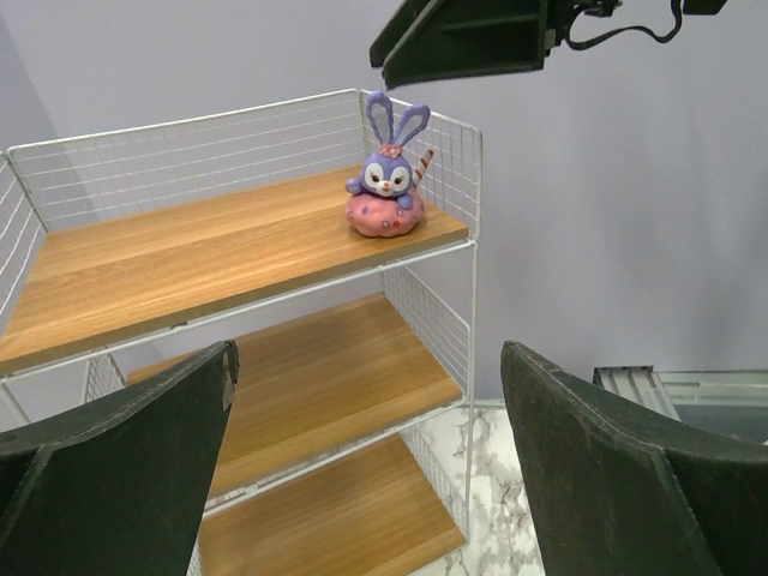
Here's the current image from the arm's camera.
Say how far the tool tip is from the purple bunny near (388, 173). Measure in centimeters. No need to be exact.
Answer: roughly 18 cm
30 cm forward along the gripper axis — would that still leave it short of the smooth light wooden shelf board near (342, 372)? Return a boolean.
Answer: false
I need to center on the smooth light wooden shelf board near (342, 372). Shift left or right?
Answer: Pretty sure it's left.
